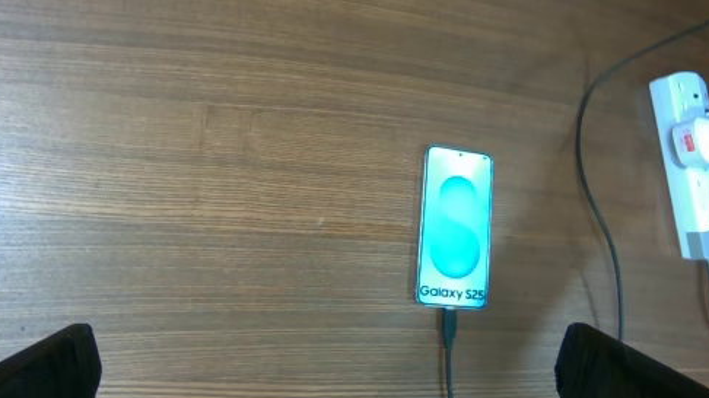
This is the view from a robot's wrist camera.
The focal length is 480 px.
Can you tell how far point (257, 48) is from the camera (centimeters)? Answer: Somewhere near 41.1 centimeters.
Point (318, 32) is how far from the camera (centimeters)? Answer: Point (318, 32) sits about 43.0 centimeters away.
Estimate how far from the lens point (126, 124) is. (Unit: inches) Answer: It's 14.6 inches away.
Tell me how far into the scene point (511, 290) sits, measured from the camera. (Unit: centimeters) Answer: I'd say 46.3 centimeters.
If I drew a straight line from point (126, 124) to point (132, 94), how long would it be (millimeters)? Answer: I get 26 millimeters.
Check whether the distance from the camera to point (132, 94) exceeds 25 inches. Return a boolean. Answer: False
